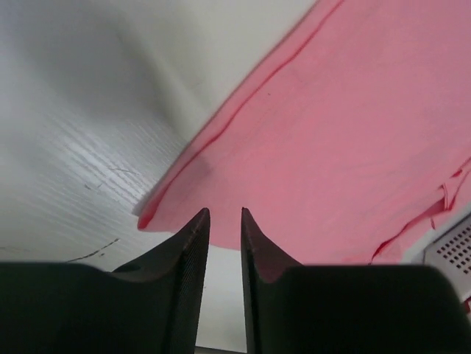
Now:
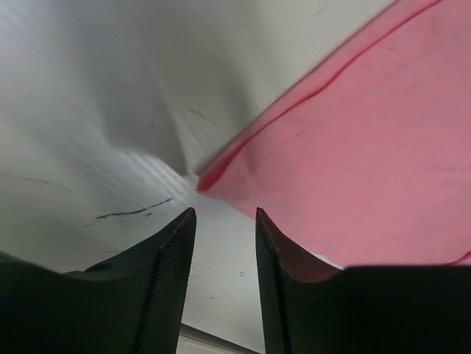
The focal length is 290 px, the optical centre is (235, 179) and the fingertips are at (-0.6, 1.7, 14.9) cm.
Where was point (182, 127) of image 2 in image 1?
[113, 182]
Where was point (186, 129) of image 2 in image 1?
[117, 183]
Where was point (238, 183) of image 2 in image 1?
[171, 216]
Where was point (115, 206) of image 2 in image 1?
[70, 253]
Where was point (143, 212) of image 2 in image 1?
[96, 254]
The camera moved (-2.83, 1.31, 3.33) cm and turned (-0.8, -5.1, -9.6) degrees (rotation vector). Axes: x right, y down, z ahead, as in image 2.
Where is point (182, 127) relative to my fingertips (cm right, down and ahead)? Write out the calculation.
Match in image 1: (113, 182)
Lens distortion: small
With the camera's turn undone = (113, 182) rotated by (0.8, 5.1, 9.6) degrees = (144, 160)
Shift in x = 144 - 182 = -38 px
Pixels from centre = 144 - 235 = -91 px
Depth = (focal length * move right - pixels from centre * move ahead) / shift = (290 * (-2.83) - (-91) * 3.33) / (-38) = (-820.7 - (-303.03)) / (-38) = -517.67 / (-38) = 13.6 cm
Right of the camera = (x - centre x) * depth / focal length = (182 - 235) * 13.6 / 290 = -2.5 cm
Down from the camera = (y - centre y) * depth / focal length = (127 - 179) * 13.6 / 290 = -2.4 cm
Offset = (right, down, depth) - fingertips = (-2.5, -2.4, 13.6) - (-0.6, 1.7, 14.9) = (-1.9, -4.1, -1.3) cm
Between the fingers? no
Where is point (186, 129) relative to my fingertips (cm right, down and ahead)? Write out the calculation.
Match in image 1: (117, 183)
Lens distortion: small
With the camera's turn undone = (117, 183) rotated by (0.8, 5.1, 9.6) degrees = (147, 162)
Shift in x = 147 - 186 = -39 px
Pixels from centre = 147 - 235 = -88 px
Depth = (focal length * move right - pixels from centre * move ahead) / shift = (290 * (-2.83) - (-88) * 3.33) / (-39) = (-820.7 - (-293.04)) / (-39) = -527.66 / (-39) = 13.5 cm
Right of the camera = (x - centre x) * depth / focal length = (186 - 235) * 13.5 / 290 = -2.3 cm
Down from the camera = (y - centre y) * depth / focal length = (129 - 179) * 13.5 / 290 = -2.3 cm
Offset = (right, down, depth) - fingertips = (-2.3, -2.3, 13.5) - (-0.6, 1.7, 14.9) = (-1.7, -4.0, -1.4) cm
Between the fingers? no
